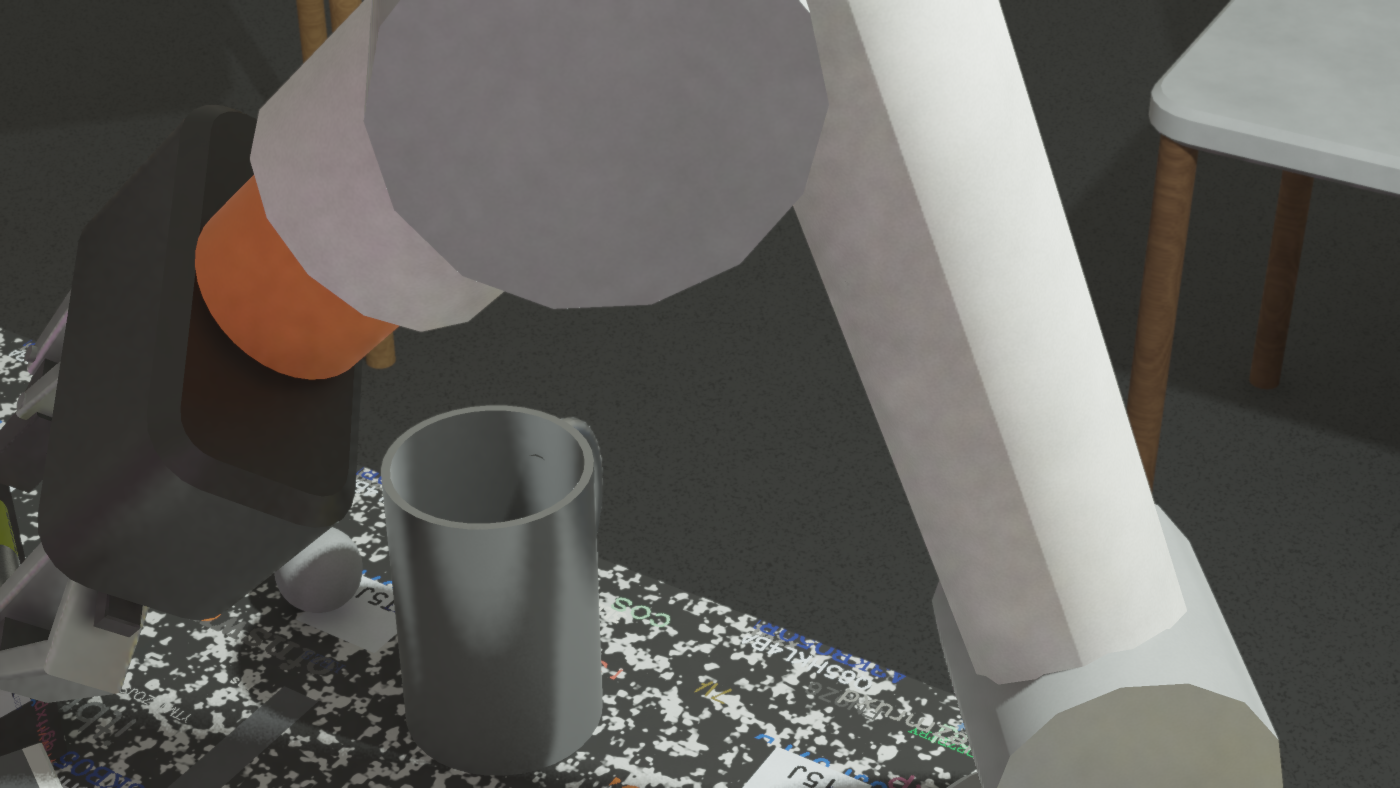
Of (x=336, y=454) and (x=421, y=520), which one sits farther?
(x=421, y=520)

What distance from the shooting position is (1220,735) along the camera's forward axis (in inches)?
23.25

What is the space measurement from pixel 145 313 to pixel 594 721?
0.336 meters

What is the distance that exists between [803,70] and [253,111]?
2284 mm

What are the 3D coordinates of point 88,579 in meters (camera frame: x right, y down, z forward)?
(-0.132, 0.040, 0.483)

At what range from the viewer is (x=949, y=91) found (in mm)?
494

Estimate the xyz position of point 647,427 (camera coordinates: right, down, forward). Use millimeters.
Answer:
(-48, 31, 2052)

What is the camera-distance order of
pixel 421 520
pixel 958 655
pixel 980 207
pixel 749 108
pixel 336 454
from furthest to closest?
pixel 421 520, pixel 958 655, pixel 980 207, pixel 336 454, pixel 749 108

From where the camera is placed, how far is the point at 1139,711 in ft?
1.913

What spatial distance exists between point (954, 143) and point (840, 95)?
29 millimetres

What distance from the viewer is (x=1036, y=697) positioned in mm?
591

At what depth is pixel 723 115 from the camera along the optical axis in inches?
15.27

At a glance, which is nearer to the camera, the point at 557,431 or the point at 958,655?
the point at 958,655

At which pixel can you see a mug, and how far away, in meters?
(496, 585), 0.714 meters

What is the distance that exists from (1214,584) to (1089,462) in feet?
4.428

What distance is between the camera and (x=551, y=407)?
6.824ft

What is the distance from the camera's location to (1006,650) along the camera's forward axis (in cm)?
59.4

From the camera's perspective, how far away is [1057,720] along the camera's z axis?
0.582m
